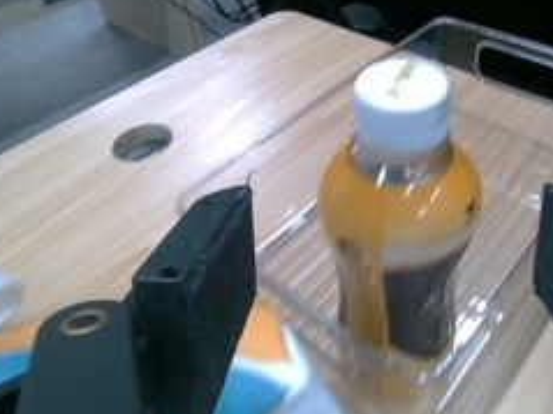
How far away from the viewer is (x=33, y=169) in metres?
0.432

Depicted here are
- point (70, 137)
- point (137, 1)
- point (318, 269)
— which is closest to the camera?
point (318, 269)

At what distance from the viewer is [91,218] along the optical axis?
1.257ft

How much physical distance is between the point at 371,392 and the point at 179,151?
25.3cm

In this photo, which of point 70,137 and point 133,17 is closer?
point 70,137

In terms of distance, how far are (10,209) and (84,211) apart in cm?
5.9

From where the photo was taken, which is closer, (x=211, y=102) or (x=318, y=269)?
(x=318, y=269)

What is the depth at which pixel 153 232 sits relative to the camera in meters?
0.364

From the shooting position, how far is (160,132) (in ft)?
1.458

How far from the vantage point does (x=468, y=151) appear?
1.225 feet

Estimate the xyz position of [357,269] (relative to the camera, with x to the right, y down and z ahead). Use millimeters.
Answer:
(30, 23, 183)

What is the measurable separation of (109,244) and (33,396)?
31.4 centimetres

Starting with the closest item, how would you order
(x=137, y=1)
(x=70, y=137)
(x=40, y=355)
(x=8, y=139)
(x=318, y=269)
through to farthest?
(x=40, y=355) < (x=318, y=269) < (x=70, y=137) < (x=8, y=139) < (x=137, y=1)

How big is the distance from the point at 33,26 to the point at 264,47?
6.321 feet

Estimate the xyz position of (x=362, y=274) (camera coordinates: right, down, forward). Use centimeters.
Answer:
(3.2, 2.5, 18.3)

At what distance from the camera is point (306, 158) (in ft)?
1.295

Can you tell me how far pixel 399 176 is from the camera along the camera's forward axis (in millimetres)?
162

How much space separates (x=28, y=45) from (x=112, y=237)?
1.927 metres

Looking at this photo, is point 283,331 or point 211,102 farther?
point 211,102

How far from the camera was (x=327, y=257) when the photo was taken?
0.323 meters

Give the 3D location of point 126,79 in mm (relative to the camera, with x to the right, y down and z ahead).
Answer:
(-491, -424, 1735)

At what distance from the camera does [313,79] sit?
0.472 meters

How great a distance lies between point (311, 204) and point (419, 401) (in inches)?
6.17
